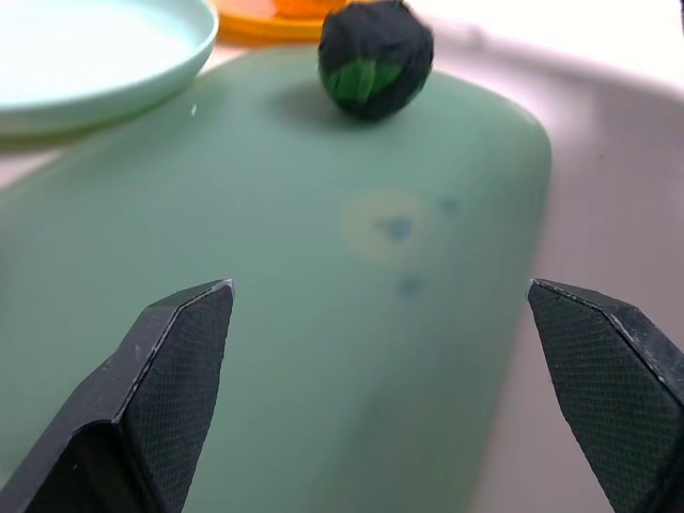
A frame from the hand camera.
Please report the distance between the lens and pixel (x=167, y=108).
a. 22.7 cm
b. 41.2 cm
a
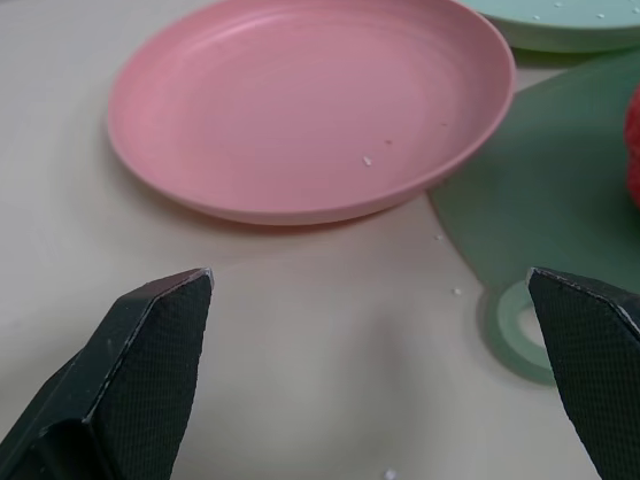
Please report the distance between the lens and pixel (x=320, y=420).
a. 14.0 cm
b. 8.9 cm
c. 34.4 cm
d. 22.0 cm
a
